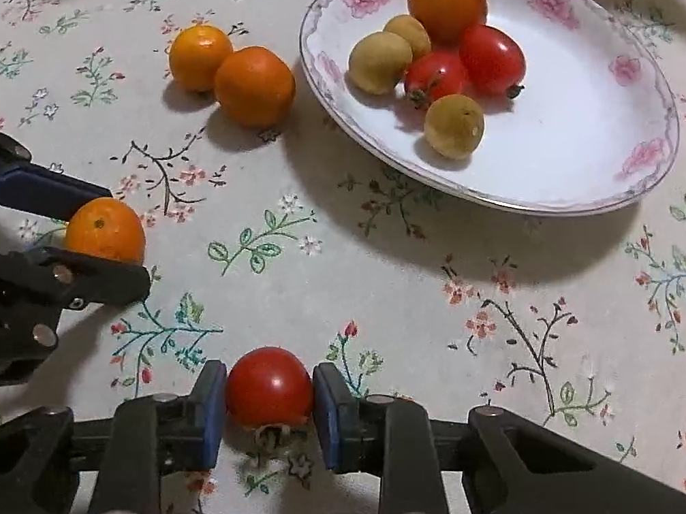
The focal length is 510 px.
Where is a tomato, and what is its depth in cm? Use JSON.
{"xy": [270, 386], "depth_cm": 13.1}
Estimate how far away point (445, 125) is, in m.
0.187
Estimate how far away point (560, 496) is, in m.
0.056
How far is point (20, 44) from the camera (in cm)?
28.7
